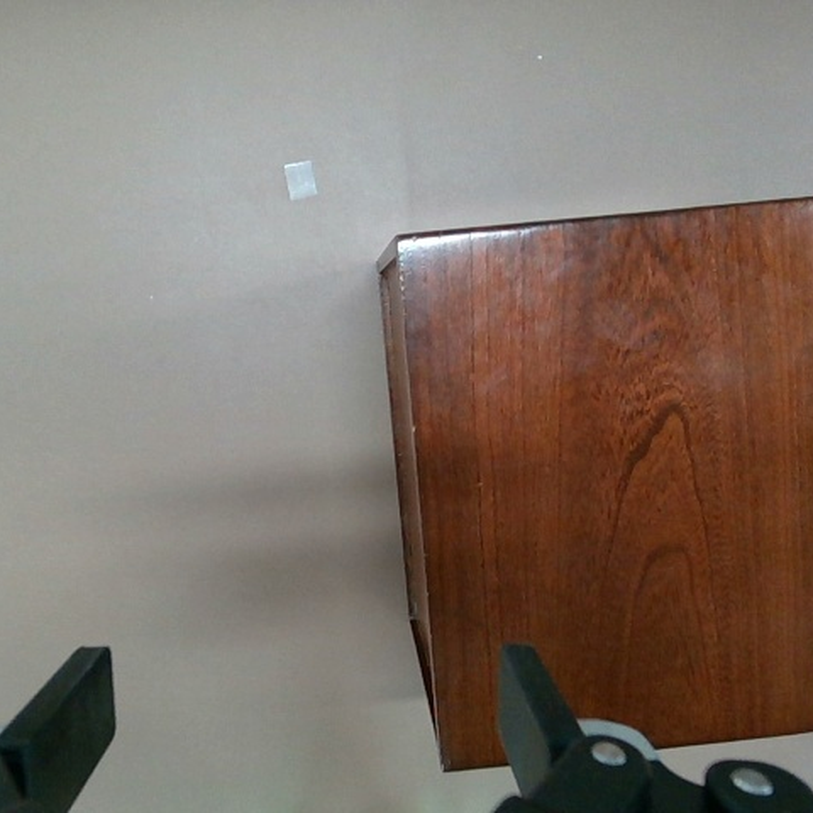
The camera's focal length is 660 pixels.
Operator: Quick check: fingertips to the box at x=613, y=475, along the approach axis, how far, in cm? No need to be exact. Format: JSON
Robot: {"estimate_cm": 24}
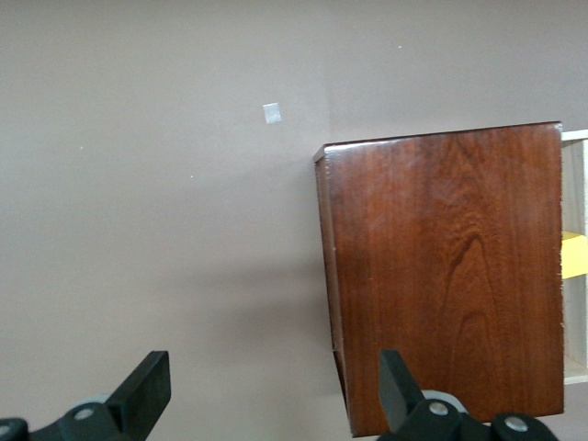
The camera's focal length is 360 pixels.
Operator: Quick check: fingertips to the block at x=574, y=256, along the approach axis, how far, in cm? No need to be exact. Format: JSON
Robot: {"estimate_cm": 27}
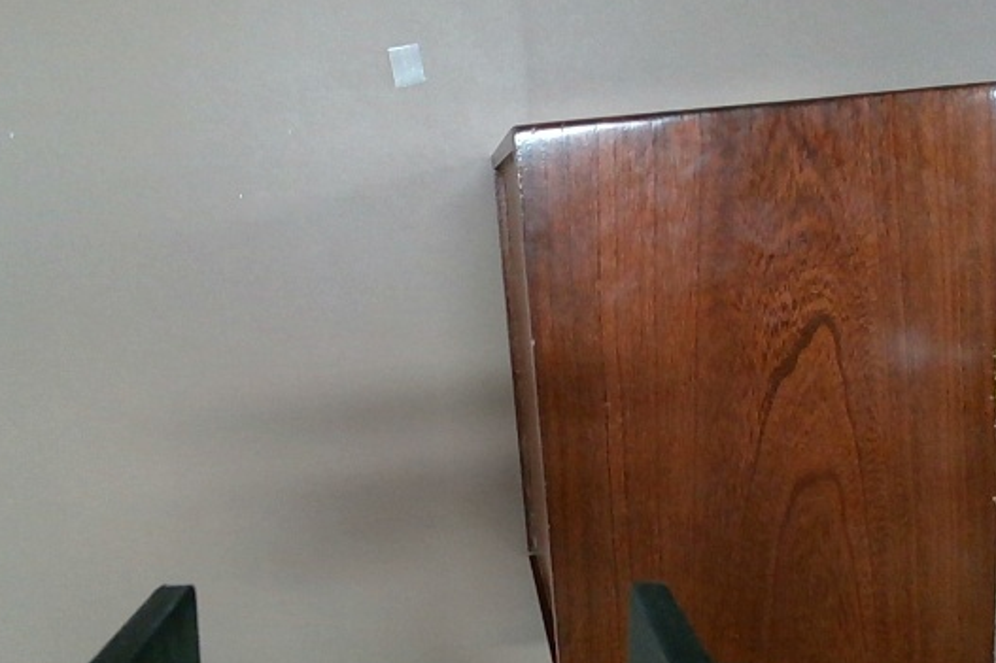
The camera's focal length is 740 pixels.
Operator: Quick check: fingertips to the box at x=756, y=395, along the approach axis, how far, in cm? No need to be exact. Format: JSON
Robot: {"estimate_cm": 24}
